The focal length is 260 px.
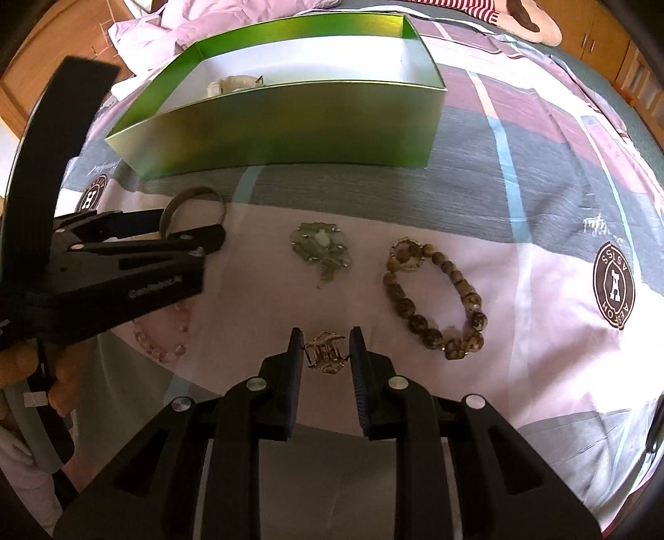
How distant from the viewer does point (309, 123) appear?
0.145 m

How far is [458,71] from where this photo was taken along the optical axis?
23.0 centimetres

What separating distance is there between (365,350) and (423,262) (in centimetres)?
7.6

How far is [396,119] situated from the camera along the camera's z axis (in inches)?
5.25

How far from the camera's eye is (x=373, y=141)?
0.508ft

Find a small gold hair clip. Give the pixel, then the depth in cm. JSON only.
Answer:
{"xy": [325, 352], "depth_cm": 11.8}

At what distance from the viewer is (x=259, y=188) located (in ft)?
0.596

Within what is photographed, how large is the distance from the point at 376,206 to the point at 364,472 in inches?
6.58

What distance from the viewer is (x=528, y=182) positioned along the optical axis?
0.529 feet

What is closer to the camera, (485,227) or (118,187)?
(485,227)

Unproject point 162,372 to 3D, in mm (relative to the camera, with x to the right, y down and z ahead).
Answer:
(-115, 71, 141)

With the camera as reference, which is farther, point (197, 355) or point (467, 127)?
point (467, 127)

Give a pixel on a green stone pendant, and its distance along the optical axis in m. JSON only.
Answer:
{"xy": [321, 246], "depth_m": 0.153}

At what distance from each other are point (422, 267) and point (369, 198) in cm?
5.9

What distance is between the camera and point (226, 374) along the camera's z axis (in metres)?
0.138

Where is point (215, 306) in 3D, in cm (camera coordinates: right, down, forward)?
(-7.3, 2.4, 15.4)

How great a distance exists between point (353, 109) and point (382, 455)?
200mm

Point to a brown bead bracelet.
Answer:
(436, 299)

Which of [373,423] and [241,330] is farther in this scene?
[241,330]

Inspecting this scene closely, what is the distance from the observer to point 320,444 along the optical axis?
4.69 inches
